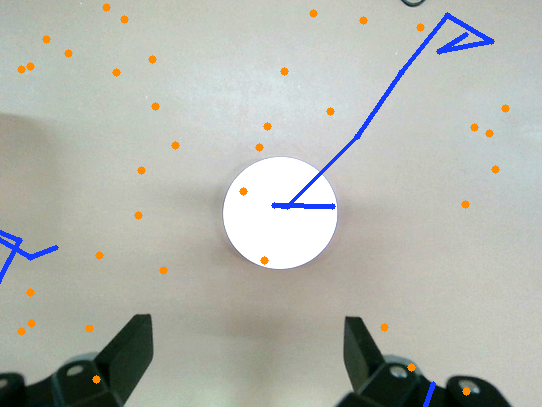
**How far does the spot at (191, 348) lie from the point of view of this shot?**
It's roughly 598 millimeters from the lens.

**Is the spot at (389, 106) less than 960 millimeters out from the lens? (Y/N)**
Y

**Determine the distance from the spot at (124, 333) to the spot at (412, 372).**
Looks like 107 millimeters.

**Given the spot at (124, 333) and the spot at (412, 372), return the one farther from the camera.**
It would be the spot at (124, 333).

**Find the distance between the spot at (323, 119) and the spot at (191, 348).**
Roughly 467 millimeters in a straight line.

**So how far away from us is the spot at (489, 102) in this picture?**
The spot at (489, 102) sits about 523 millimeters away.

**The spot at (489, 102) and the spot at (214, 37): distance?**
About 447 millimeters.

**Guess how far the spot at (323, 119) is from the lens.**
I'd say 525 millimeters.

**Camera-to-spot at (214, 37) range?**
Around 500 millimeters.

